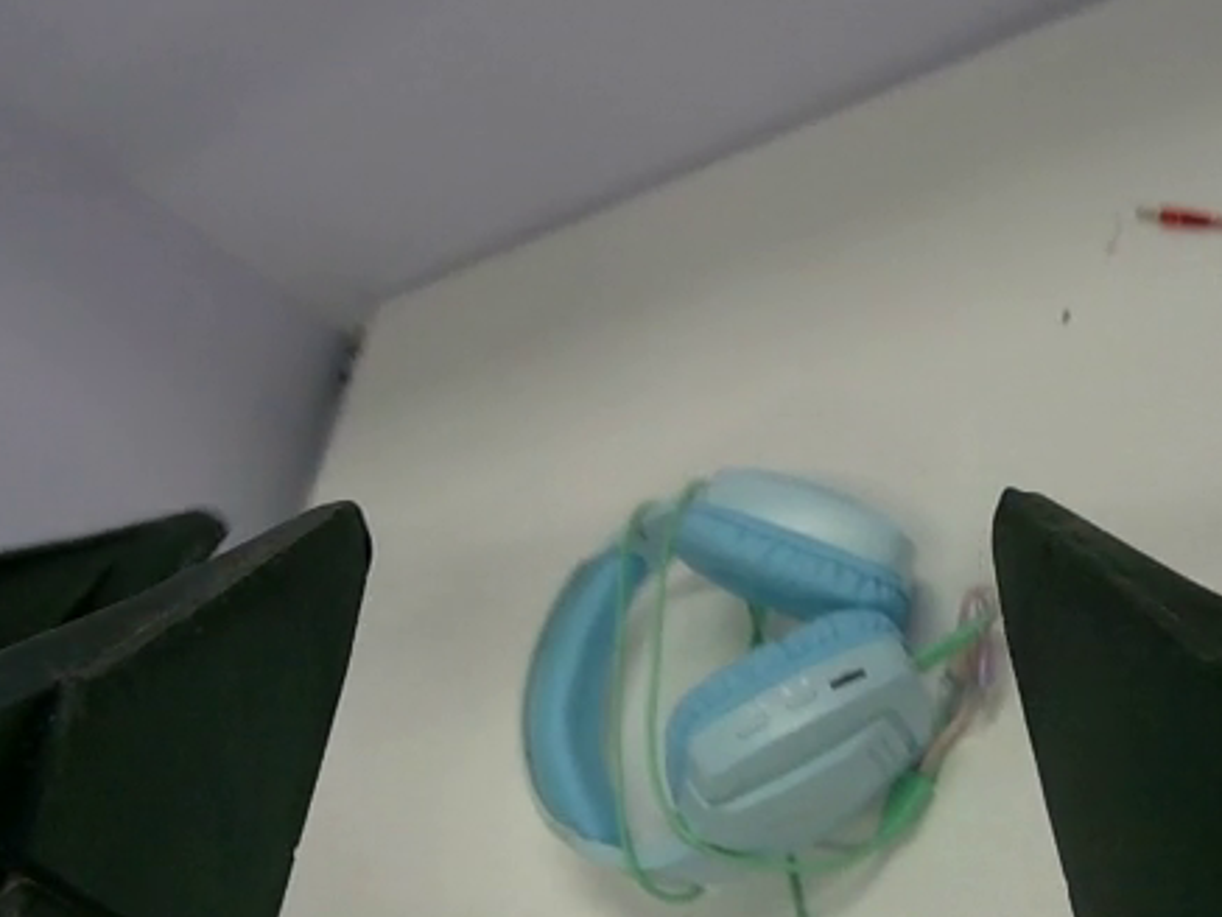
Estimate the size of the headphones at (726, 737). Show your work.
True span ≈ 18.3 cm
Edge pixels: (674, 890), (814, 483)
Span in the image = √((814 − 674)² + (890 − 483)²) = 430 px
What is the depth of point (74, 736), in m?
0.083
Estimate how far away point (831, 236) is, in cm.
65.7
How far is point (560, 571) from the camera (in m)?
0.640
